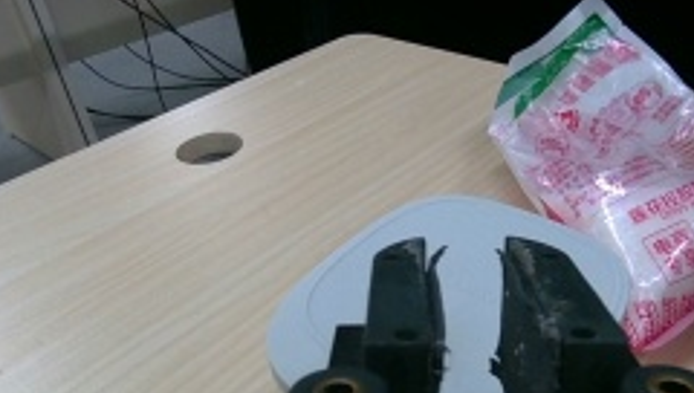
### If you stretched a string from the spot at pixel x=154, y=310 straight to the spot at pixel x=151, y=44, how long would it be? Answer in a sentence.
The vector from the spot at pixel x=154, y=310 to the spot at pixel x=151, y=44 has a length of 150.6 centimeters.

### Give me the range from the camera to the spot at pixel x=307, y=252. Answer in a sentence.
The spot at pixel x=307, y=252 lies at roughly 36.4 centimeters from the camera.

### Estimate the true distance between the spot at pixel x=487, y=333 and the spot at pixel x=1, y=206. Answer in a sentence.
A straight line from the spot at pixel x=487, y=333 to the spot at pixel x=1, y=206 would be 40.4 centimeters long.

### Which is at less depth: the spot at pixel x=65, y=218 or the spot at pixel x=105, y=382? Answer in a sentence.
Between the spot at pixel x=65, y=218 and the spot at pixel x=105, y=382, the one closer to the camera is the spot at pixel x=105, y=382.

### Is the spot at pixel x=154, y=310 located more distant from the camera compared to the spot at pixel x=487, y=333? (Y/N)
Y

